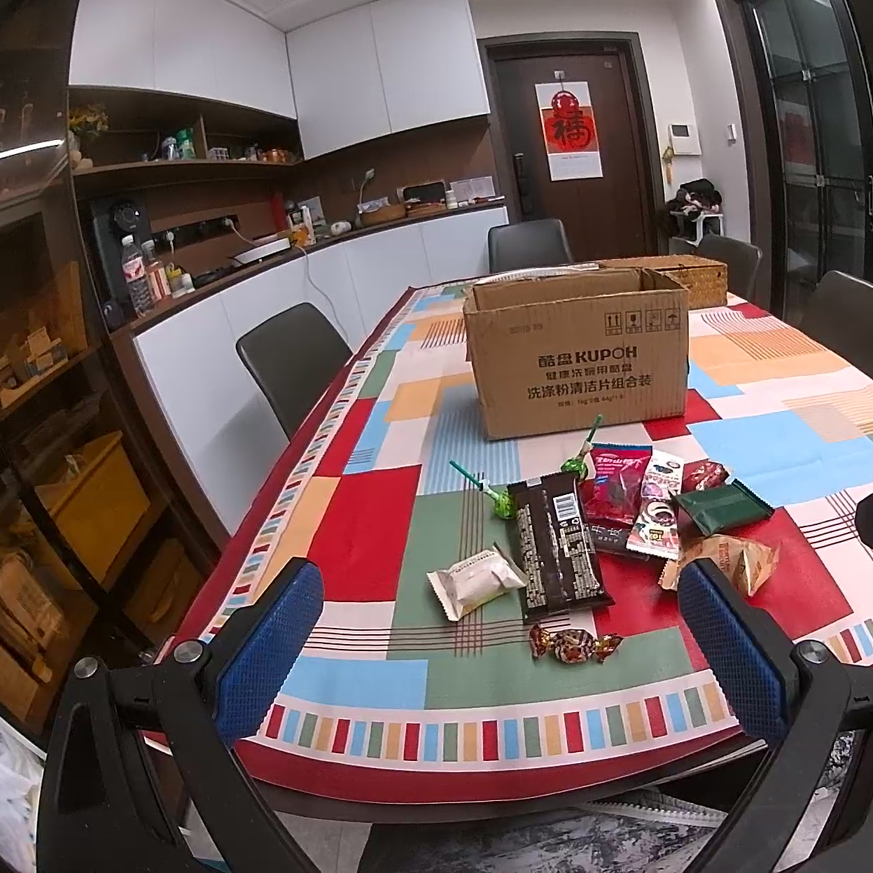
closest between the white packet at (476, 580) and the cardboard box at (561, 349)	the white packet
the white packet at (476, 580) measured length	5.9 cm
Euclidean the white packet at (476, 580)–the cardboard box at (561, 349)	24.2 cm
